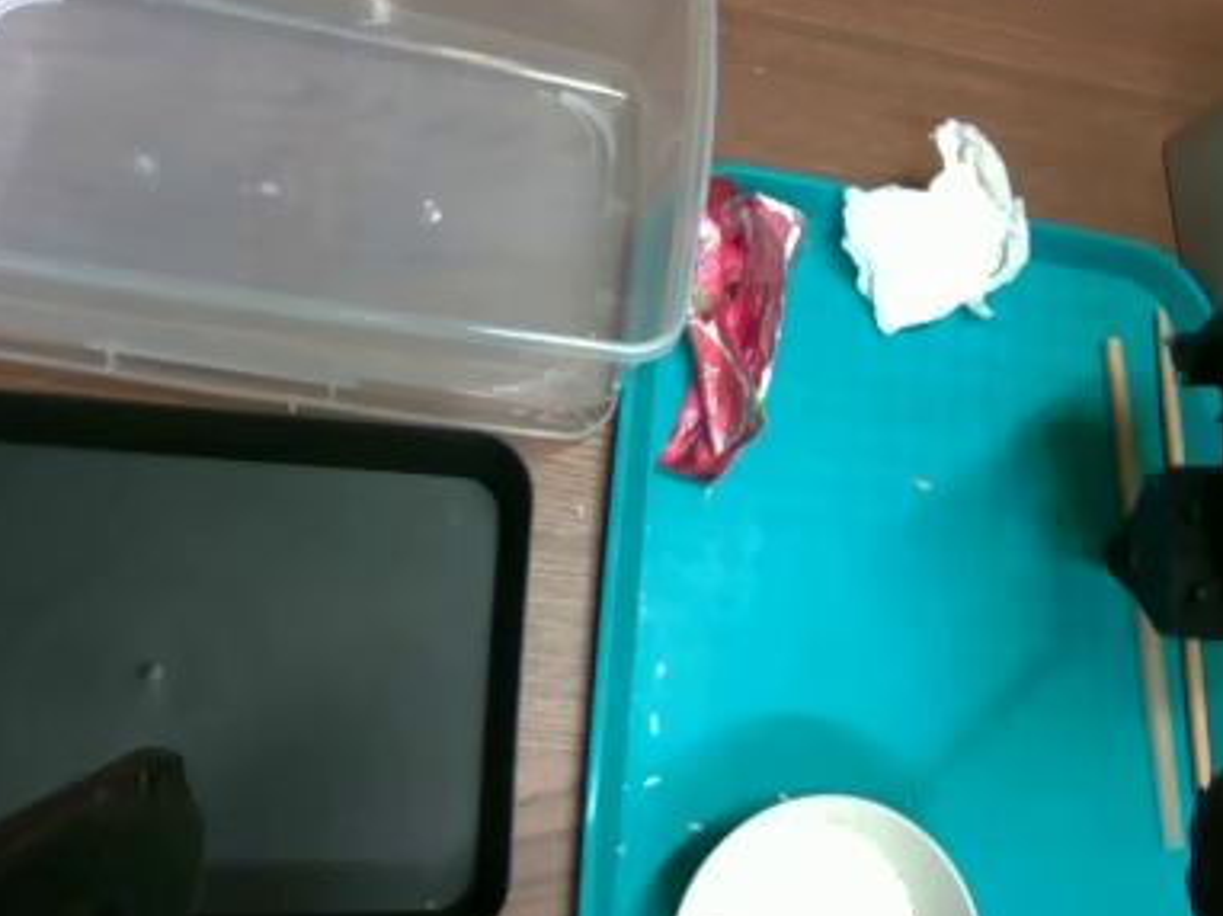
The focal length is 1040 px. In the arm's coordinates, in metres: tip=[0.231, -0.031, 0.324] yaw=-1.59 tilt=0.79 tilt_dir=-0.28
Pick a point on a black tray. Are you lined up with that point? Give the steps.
Black tray: pixel (46, 581)
Where the gripper would land, going straight down: (474, 767)
Error right in the picture ≈ -0.160 m
Error up in the picture ≈ 0.064 m
Picture right, in the arm's axes = (cos(yaw), sin(yaw)) = (cos(-1.59), sin(-1.59)) = (-0.019, -1.000)
Picture up, in the arm's axes = (-sin(yaw), cos(yaw)) = (1.000, -0.019)
Move = error right × picture right + error up × picture up = -0.160 × (-0.019, -1.000) + 0.064 × (1.000, -0.019) = (0.067, 0.159) m
Target = tip + move = (0.231, -0.031) + (0.067, 0.159) = (0.298, 0.128) m
Distance to move = √(0.067² + 0.159²) = 0.173 m
Lined up (within 0.02 m)? 0.173 ≥ 0.02, so no
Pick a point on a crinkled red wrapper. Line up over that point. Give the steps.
Crinkled red wrapper: pixel (750, 232)
Where the gripper would land, going straight down: (474, 767)
Error right in the picture ≈ 0.103 m
Error up in the picture ≈ 0.229 m
Picture right, in the arm's axes = (cos(yaw), sin(yaw)) = (cos(-1.59), sin(-1.59)) = (-0.019, -1.000)
Picture up, in the arm's axes = (-sin(yaw), cos(yaw)) = (1.000, -0.019)
Move = error right × picture right + error up × picture up = 0.103 × (-0.019, -1.000) + 0.229 × (1.000, -0.019) = (0.227, -0.107) m
Target = tip + move = (0.231, -0.031) + (0.227, -0.107) = (0.458, -0.138) m
Distance to move = √(0.227² + (-0.107)²) = 0.251 m
Lined up before the move (within 0.02 m)? 0.251 ≥ 0.02, so no
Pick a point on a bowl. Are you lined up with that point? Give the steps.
Bowl: pixel (821, 840)
Where the gripper would land, going straight down: (474, 767)
Error right in the picture ≈ 0.135 m
Error up in the picture ≈ -0.026 m
Picture right, in the arm's axes = (cos(yaw), sin(yaw)) = (cos(-1.59), sin(-1.59)) = (-0.019, -1.000)
Picture up, in the arm's axes = (-sin(yaw), cos(yaw)) = (1.000, -0.019)
Move = error right × picture right + error up × picture up = 0.135 × (-0.019, -1.000) + (-0.026) × (1.000, -0.019) = (-0.029, -0.135) m
Target = tip + move = (0.231, -0.031) + (-0.029, -0.135) = (0.202, -0.166) m
Distance to move = √((-0.029)² + (-0.135)²) = 0.138 m
Lined up (within 0.02 m)? 0.138 ≥ 0.02, so no
